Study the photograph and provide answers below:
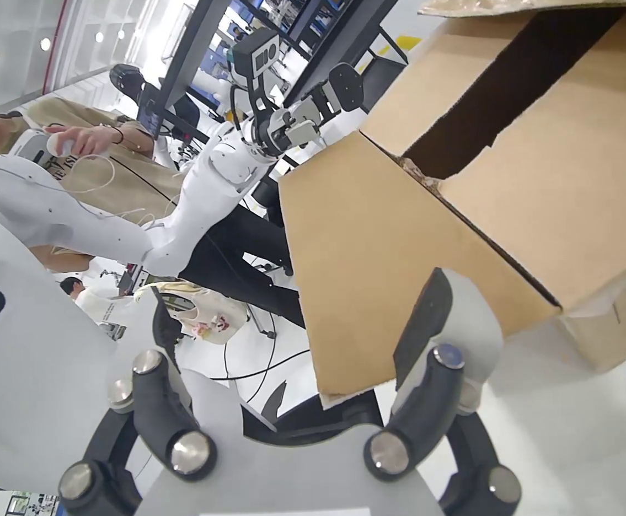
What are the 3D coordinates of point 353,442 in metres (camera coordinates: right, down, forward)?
(0.009, 0.042, 0.059)

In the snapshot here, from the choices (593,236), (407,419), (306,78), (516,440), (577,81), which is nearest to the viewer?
(407,419)

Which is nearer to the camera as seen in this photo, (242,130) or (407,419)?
(407,419)

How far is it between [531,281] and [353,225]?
0.431 feet

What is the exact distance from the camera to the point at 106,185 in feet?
2.402

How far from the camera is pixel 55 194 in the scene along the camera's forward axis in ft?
1.413

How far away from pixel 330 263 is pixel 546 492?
0.822ft

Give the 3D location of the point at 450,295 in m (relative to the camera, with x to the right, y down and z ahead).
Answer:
(0.042, 0.012, 0.083)

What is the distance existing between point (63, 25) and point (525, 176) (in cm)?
620.4

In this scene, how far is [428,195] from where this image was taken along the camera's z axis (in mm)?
200

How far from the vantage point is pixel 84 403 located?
330mm

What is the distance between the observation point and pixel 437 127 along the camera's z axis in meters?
0.244

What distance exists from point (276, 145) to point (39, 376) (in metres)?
0.429

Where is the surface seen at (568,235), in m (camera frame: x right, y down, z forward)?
(0.120, -0.010, 0.123)

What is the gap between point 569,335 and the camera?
0.753 feet

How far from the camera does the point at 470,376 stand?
0.247 feet

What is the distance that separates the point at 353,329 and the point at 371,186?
0.136 metres

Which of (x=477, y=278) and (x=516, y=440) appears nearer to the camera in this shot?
(x=477, y=278)

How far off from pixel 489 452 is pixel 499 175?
0.507ft

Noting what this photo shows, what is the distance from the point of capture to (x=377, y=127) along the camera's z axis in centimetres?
29.3

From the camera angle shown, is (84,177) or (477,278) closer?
(477,278)

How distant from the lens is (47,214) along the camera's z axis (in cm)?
41.9

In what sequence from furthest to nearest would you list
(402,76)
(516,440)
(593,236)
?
(402,76), (516,440), (593,236)
